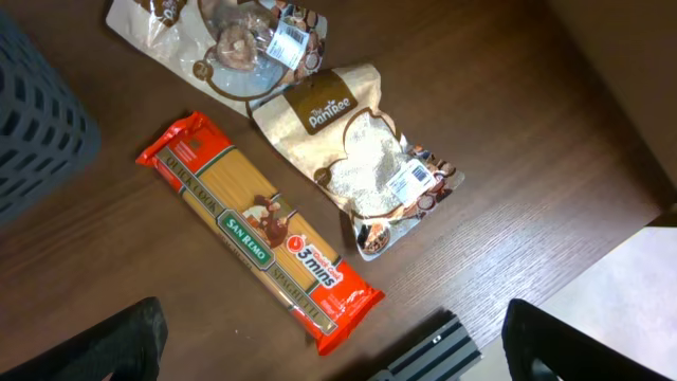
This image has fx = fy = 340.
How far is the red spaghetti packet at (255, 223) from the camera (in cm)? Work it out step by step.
Actual span ≈ 31.1 cm
Edge pixels: (167, 131), (354, 327)
Span in pixels = sqrt((354 - 167)^2 + (327 - 131)^2) = 271 px
Depth = focal length * actual span / span in pixels = 340 * 31.1 / 271 = 39.0 cm
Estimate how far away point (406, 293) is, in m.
0.424
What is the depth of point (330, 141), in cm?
41.4
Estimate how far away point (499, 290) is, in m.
0.433
